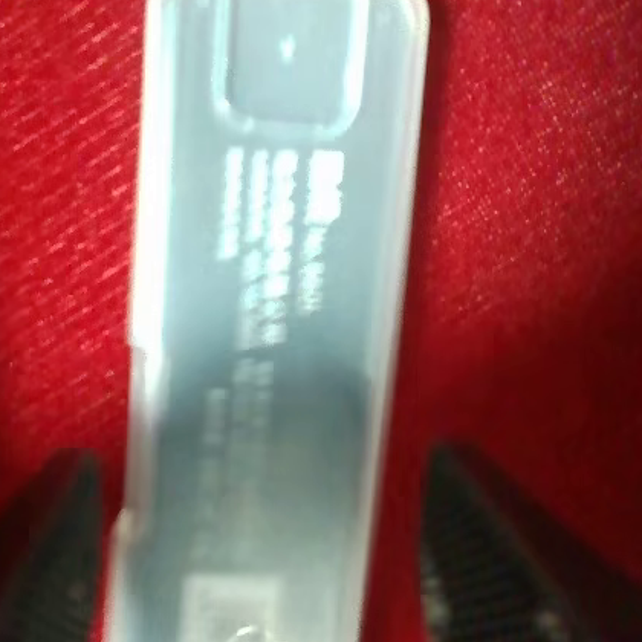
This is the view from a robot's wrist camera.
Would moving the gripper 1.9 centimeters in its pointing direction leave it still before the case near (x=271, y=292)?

No

